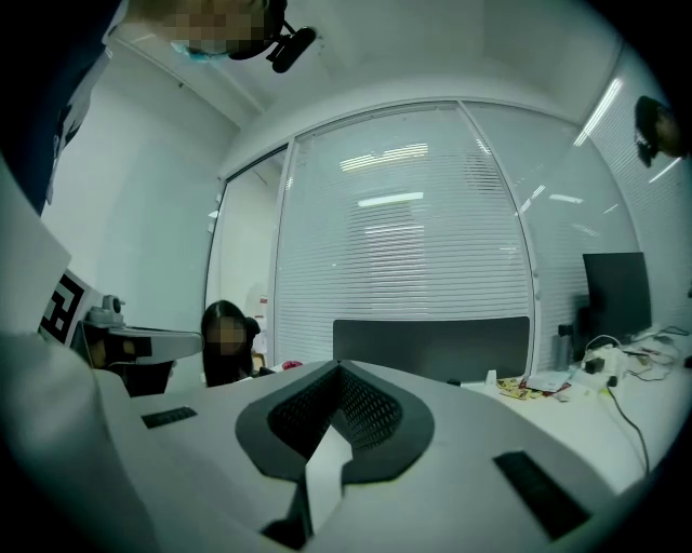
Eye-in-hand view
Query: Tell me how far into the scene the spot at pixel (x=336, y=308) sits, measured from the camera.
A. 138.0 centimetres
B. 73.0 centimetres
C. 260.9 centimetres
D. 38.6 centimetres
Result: B
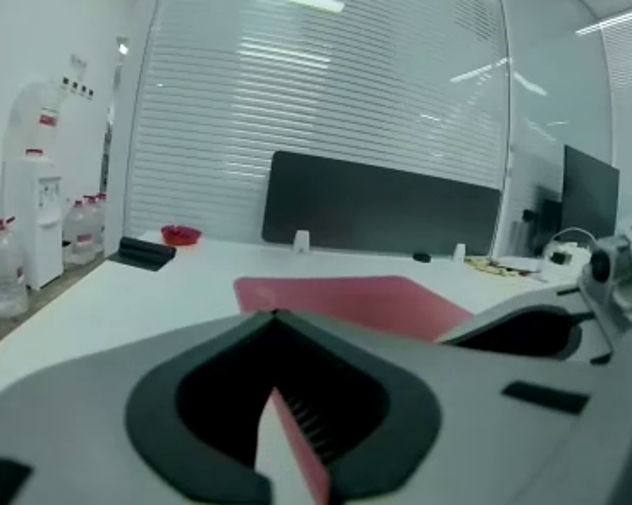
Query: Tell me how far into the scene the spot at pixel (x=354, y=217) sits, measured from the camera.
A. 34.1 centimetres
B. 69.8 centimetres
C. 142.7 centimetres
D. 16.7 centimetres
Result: B
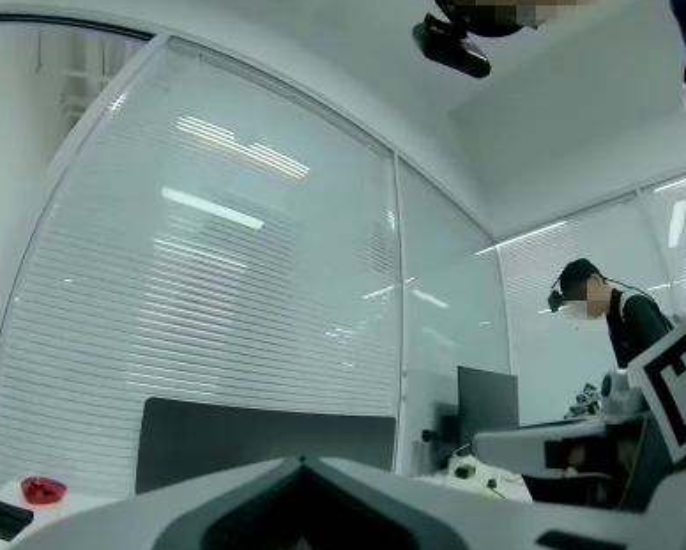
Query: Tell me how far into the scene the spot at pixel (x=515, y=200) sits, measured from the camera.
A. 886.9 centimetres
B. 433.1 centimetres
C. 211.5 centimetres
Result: C
